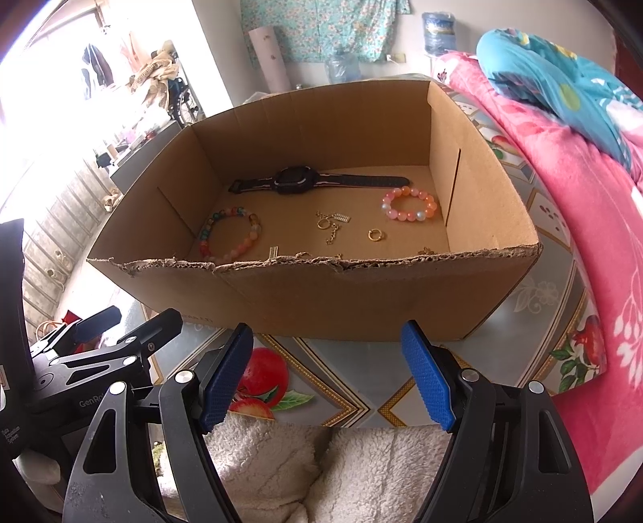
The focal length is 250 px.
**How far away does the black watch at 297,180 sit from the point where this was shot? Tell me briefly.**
From the viewpoint of this photo, the black watch at 297,180 is 266 mm away.

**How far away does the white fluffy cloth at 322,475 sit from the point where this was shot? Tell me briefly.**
From the viewpoint of this photo, the white fluffy cloth at 322,475 is 139 mm away.

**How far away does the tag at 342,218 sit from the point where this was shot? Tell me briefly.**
From the viewpoint of this photo, the tag at 342,218 is 242 mm away.

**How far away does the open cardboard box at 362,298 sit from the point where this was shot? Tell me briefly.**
From the viewpoint of this photo, the open cardboard box at 362,298 is 110 mm away.

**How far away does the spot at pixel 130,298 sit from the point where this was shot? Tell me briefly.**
From the viewpoint of this photo, the spot at pixel 130,298 is 256 mm away.

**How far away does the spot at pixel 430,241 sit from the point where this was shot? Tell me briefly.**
From the viewpoint of this photo, the spot at pixel 430,241 is 211 mm away.

